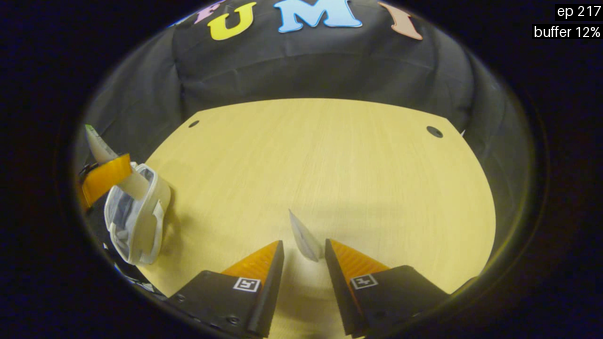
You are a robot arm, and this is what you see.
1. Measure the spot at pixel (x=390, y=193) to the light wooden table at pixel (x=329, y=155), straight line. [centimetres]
approx. 12.9 centimetres
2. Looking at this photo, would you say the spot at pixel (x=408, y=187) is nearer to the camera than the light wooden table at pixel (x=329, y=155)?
yes
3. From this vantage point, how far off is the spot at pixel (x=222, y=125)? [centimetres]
approx. 43.3 centimetres
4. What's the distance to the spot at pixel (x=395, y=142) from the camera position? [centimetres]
approx. 26.9 centimetres
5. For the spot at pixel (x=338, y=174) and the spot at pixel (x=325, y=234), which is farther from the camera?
the spot at pixel (x=338, y=174)
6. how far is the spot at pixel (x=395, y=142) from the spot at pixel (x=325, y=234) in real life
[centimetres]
approx. 25.0 centimetres
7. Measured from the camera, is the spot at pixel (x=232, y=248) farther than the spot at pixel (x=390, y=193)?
no
